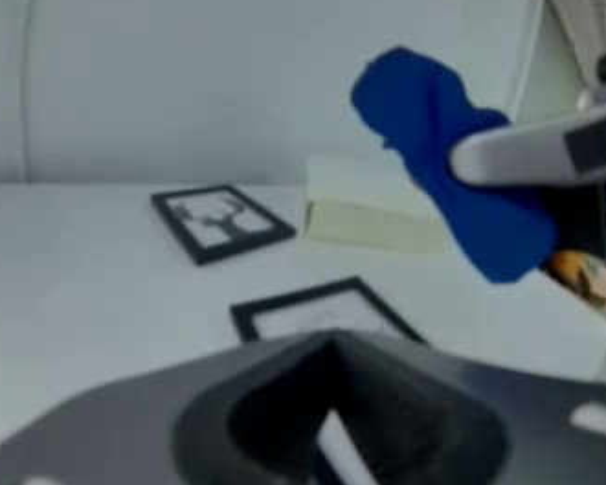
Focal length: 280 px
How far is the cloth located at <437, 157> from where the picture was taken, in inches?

Roughly 4.7 in.

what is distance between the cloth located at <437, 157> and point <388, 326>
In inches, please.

Roughly 7.5 in.

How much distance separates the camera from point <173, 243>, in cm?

Roughly 34.8 cm.

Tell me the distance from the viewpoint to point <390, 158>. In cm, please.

Roughly 86.3 cm.

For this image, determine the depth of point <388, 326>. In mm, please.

Roughly 264 mm.

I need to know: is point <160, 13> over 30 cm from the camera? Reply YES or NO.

YES.

